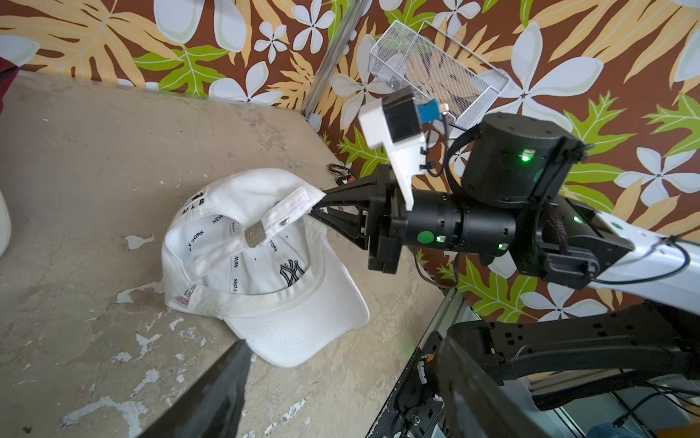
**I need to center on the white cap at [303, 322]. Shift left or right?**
Left

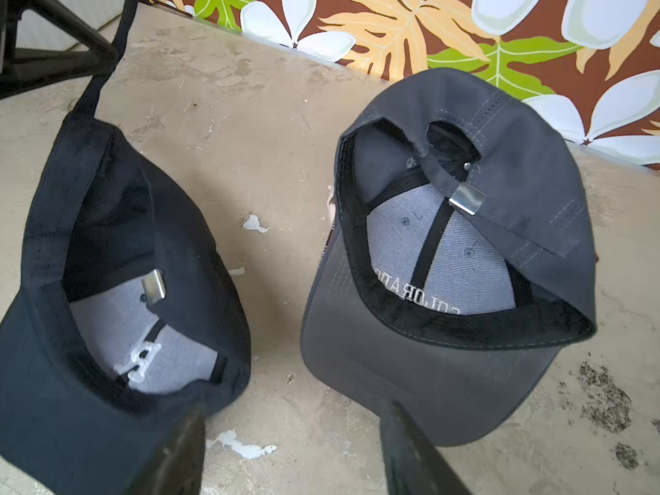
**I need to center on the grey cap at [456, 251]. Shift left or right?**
Right

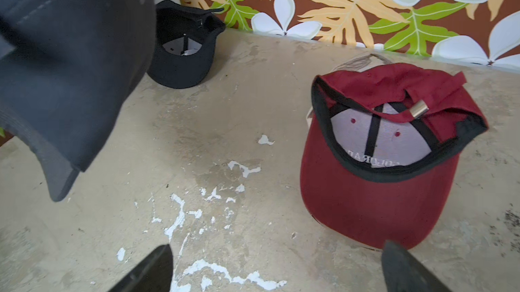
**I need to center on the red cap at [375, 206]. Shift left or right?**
Right

